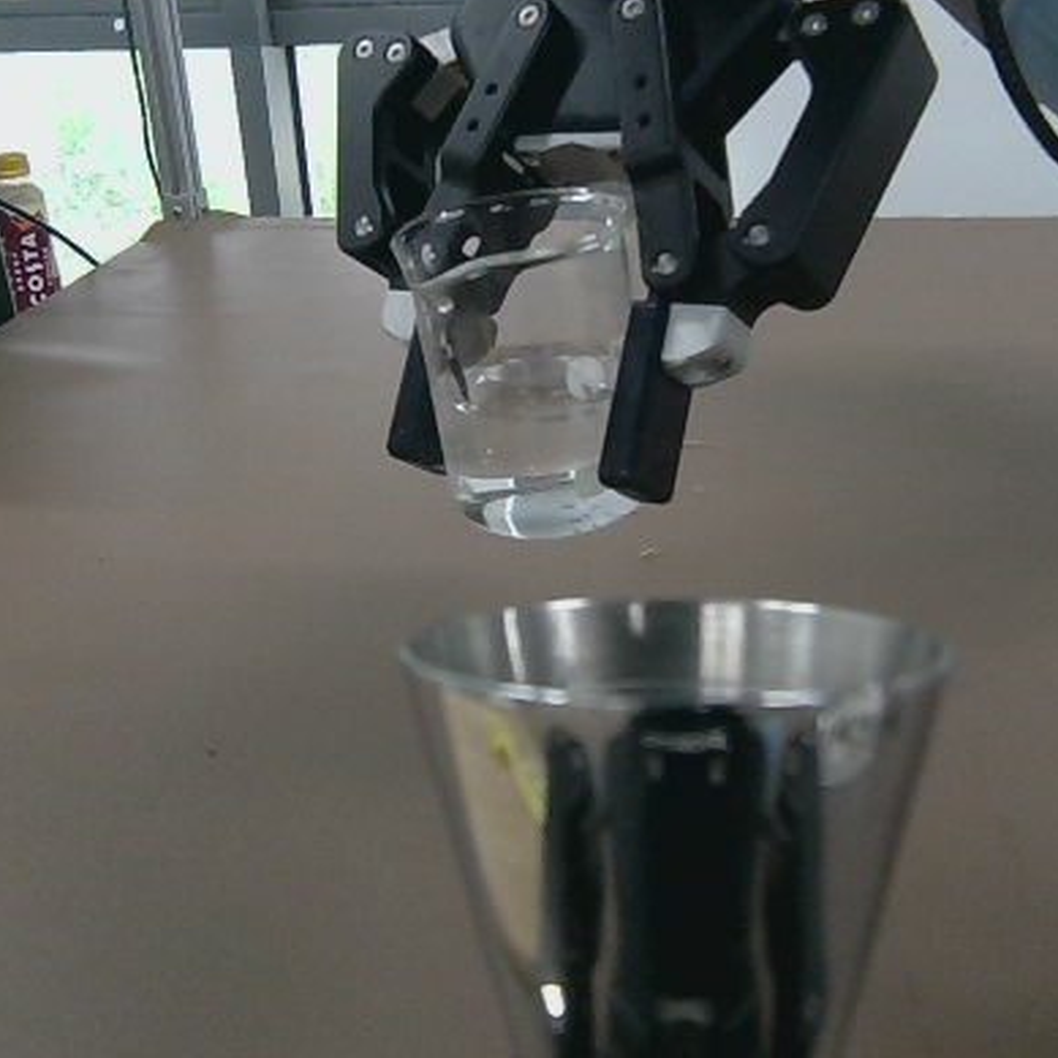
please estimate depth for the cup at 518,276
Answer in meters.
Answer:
0.260 meters
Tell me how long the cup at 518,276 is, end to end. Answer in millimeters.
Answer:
76 millimeters
